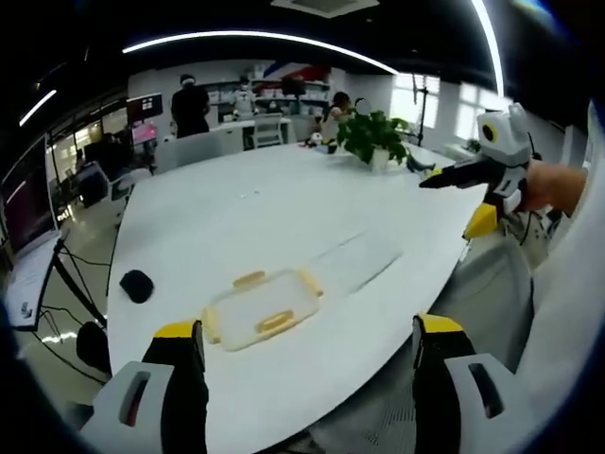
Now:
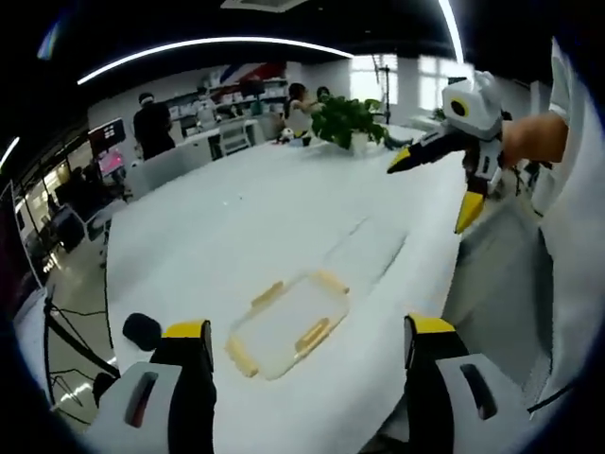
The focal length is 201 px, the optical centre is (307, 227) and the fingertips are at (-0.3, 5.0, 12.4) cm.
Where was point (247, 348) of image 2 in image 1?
[218, 320]
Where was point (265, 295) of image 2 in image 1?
[245, 278]
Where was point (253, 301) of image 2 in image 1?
[235, 281]
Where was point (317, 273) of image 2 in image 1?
[299, 272]
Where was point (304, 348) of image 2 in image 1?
[265, 331]
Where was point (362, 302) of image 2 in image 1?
[334, 306]
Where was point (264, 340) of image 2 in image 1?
[234, 316]
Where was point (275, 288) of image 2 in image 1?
[256, 275]
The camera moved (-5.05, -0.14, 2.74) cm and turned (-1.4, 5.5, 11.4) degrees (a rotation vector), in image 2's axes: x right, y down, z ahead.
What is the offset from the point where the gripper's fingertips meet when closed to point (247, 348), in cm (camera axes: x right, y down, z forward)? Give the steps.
Match in image 1: (218, 320)
Lens distortion: noticeable, but triangulation still works here
Without the rotation = (218, 320) rotated by (1.4, -5.5, -11.4) degrees = (216, 336)
Shift in x = 216 - 247 = -31 px
Pixels from centre = 216 - 307 = -91 px
Depth = (focal length × move right - pixels from centre × move ahead) / shift = (201 × (-5.05) - (-91) × 2.74) / (-31) = (-1015.05 - (-249.34)) / (-31) = -765.71 / (-31) = 24.7 cm
Right of the camera ≈ -8.8 cm
Down from the camera ≈ 17.7 cm
From the fingertips = (right, down, depth) - fingertips = (-8.8, 17.7, 24.7) - (-0.3, 5.0, 12.4) = (-8.5, 12.7, 12.3) cm
Between the fingers? no
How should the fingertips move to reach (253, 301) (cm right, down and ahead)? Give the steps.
Match in image 1: (235, 281)
Lens distortion: small
Without the rotation = (235, 281) rotated by (1.4, -5.5, -11.4) degrees = (225, 293)
Shift in x = 225 - 253 = -28 px
Pixels from centre = 225 - 307 = -82 px
Depth = (focal length × move right - pixels from centre × move ahead) / shift = (201 × (-5.05) - (-82) × 2.74) / (-28) = (-1015.05 - (-224.68)) / (-28) = -790.37 / (-28) = 28.2 cm
Right of the camera ≈ -8.1 cm
Down from the camera ≈ 11.1 cm
From the fingertips = (right, down, depth) - fingertips = (-8.1, 11.1, 28.2) - (-0.3, 5.0, 12.4) = (-7.8, 6.1, 15.8) cm
Between the fingers? no
